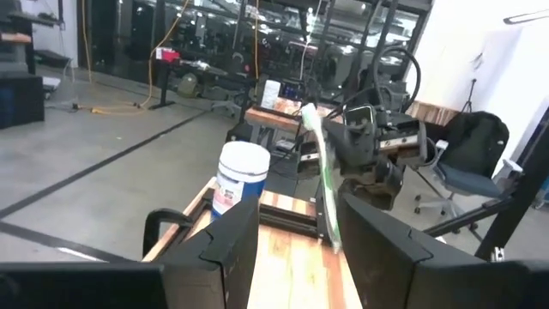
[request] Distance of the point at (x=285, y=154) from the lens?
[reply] Close to 2.98m.
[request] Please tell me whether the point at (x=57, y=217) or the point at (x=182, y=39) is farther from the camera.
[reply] The point at (x=182, y=39) lies farther out.
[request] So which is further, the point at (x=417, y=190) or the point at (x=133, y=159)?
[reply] The point at (x=417, y=190) is the farther one.
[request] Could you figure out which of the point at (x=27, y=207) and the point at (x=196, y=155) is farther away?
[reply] I think the point at (x=196, y=155).
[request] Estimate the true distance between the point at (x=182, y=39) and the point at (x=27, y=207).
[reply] Estimated: 3.46m.
